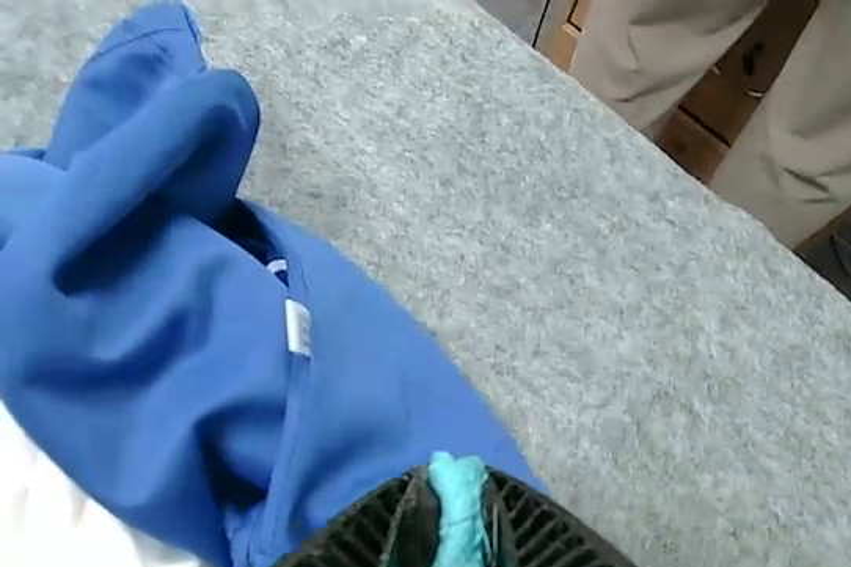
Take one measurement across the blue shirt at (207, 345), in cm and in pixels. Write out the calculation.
Actual size ~ 9.6 cm
Edge pixels: (54, 460), (334, 251)
Apparent size = sqrt((334 - 54)**2 + (460 - 251)**2) = 349 px
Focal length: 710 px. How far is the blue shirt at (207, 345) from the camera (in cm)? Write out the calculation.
Distance = focal length * actual size / apparent size = 710 * 9.6 / 349 = 19.5 cm
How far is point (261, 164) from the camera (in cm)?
27.6
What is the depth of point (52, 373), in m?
0.169
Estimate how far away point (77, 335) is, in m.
0.173
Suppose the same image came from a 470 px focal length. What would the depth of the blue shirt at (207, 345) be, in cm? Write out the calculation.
Distance = focal length * actual size / apparent size = 470 * 9.6 / 349 = 12.9 cm
